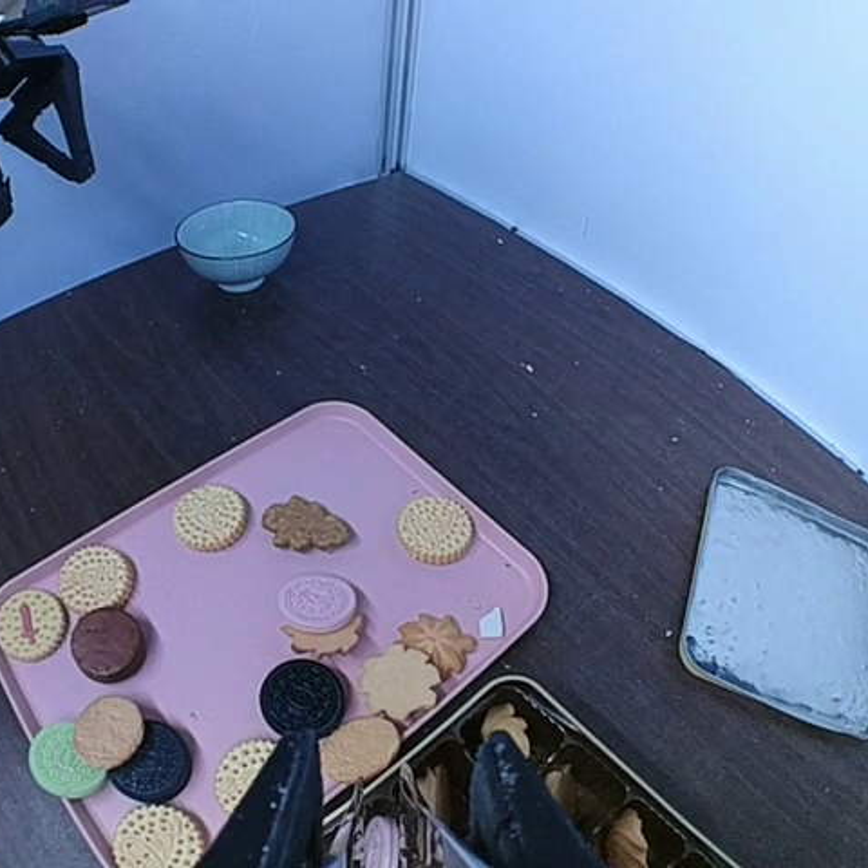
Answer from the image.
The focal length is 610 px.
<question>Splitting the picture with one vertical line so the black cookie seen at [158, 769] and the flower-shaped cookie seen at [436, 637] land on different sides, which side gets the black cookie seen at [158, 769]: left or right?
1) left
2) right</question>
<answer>1)</answer>
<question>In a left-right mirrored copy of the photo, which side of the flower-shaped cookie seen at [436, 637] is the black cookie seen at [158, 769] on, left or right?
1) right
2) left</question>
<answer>1)</answer>
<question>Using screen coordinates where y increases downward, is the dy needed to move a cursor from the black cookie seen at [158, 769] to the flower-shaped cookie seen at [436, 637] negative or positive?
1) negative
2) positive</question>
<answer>1)</answer>
